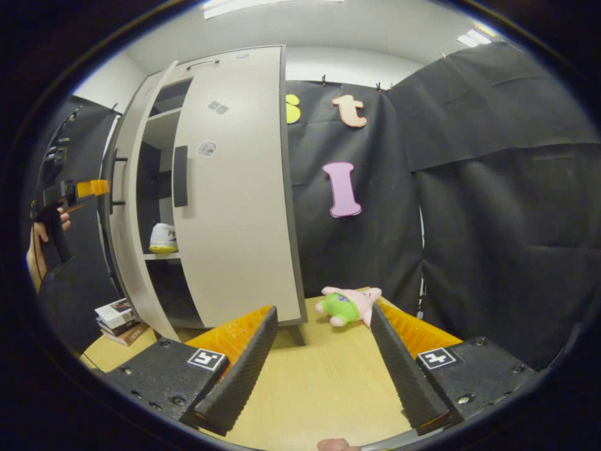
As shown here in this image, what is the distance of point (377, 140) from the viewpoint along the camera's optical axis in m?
0.988

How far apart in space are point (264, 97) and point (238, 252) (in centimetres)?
43.7

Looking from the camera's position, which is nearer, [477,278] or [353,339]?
[353,339]

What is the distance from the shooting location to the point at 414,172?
3.110 feet

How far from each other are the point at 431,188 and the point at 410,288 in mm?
665

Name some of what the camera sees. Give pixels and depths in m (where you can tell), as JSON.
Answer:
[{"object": "desk", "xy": [318, 388]}, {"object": "shoe cabinet", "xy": [133, 207]}, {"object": "plush toy", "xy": [349, 305], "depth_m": 0.605}]

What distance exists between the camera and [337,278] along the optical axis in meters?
0.980

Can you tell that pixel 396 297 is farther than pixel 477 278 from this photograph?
Yes

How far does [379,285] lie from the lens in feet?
3.260

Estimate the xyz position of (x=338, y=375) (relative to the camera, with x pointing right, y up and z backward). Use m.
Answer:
(0.075, -0.385, -0.324)

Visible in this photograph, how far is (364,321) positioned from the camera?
0.564m

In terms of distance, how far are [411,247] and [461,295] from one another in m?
0.427

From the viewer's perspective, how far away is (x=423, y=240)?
0.976m

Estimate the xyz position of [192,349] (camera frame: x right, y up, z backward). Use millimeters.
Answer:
(-55, -67, -68)

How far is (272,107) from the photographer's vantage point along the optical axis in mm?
412

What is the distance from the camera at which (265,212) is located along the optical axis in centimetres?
42.9

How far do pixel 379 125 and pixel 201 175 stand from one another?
1051mm

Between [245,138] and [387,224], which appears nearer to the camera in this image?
[245,138]
